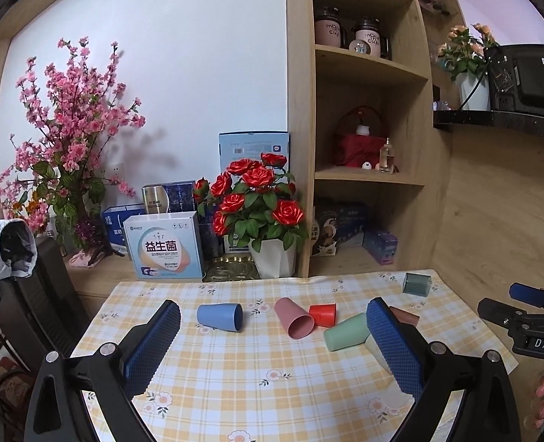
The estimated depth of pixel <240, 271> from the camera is 86 centimetres.
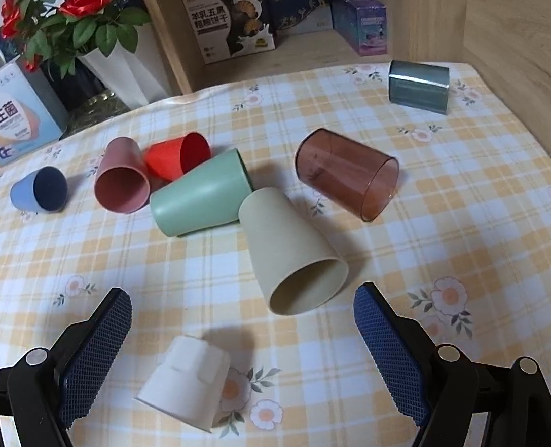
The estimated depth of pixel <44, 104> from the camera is 54 centimetres.
